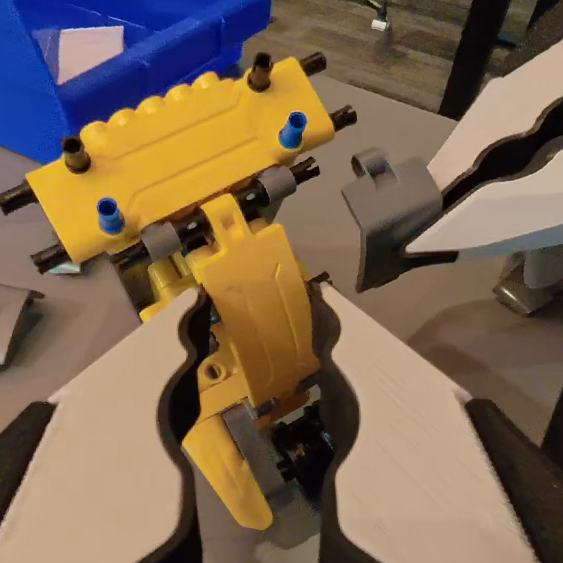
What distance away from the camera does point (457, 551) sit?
67 mm

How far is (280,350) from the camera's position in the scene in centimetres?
14.2

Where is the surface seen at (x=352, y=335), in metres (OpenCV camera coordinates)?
(0.014, 0.012, 0.112)

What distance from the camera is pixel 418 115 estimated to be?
0.401 metres

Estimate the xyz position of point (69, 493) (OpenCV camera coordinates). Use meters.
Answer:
(-0.030, 0.030, 0.073)

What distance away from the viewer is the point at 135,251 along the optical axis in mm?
138

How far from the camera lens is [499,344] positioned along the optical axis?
0.250 meters

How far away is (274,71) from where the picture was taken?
145mm

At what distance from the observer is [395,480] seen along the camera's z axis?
0.077 meters

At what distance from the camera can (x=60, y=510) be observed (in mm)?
70

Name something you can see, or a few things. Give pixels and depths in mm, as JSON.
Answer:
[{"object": "yellow brick-built model", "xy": [196, 144], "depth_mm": 137}]
